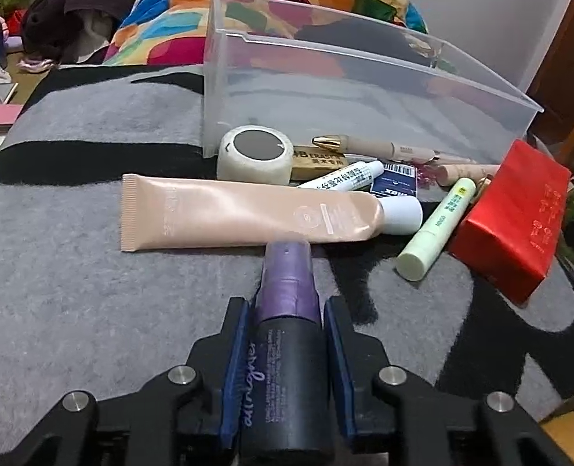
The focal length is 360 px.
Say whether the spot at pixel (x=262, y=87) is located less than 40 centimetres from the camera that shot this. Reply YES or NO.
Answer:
YES.
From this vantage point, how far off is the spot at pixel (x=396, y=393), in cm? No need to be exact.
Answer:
7 centimetres.
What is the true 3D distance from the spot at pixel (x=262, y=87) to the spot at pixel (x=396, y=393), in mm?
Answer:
161 millimetres.
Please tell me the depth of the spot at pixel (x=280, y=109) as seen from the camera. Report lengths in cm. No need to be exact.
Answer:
19 centimetres.
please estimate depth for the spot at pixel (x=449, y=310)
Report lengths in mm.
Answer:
153 millimetres.
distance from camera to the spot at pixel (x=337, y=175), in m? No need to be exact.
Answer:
0.19 metres.
